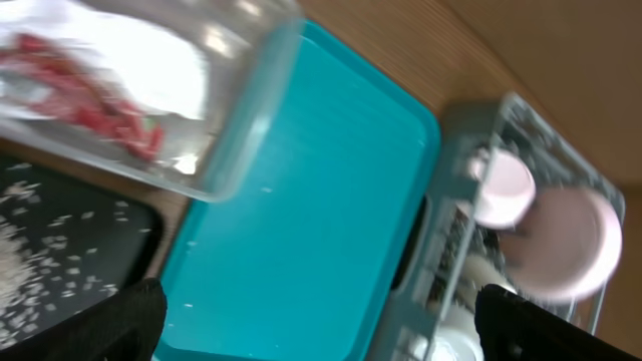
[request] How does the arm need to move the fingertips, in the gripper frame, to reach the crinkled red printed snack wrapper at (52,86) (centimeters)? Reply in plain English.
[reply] It needs 20.1 cm left, 3.0 cm up and 17.6 cm forward.
